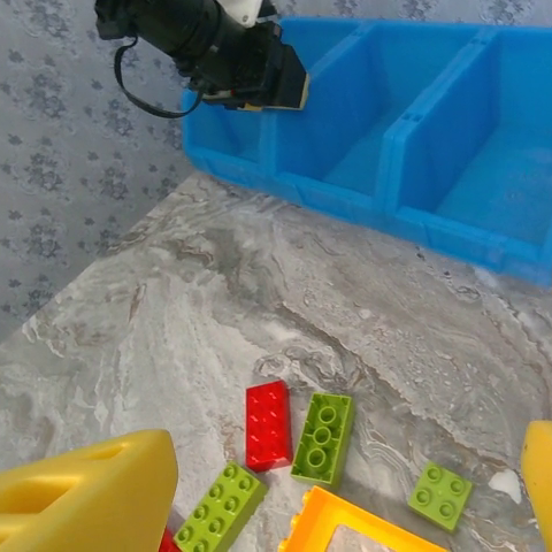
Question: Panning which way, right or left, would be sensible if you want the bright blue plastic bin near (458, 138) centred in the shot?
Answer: right

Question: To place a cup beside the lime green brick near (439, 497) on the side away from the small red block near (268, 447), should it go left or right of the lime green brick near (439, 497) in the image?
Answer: right

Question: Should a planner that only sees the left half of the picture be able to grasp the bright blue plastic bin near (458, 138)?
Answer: no

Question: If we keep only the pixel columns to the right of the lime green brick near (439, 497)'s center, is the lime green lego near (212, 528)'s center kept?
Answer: no

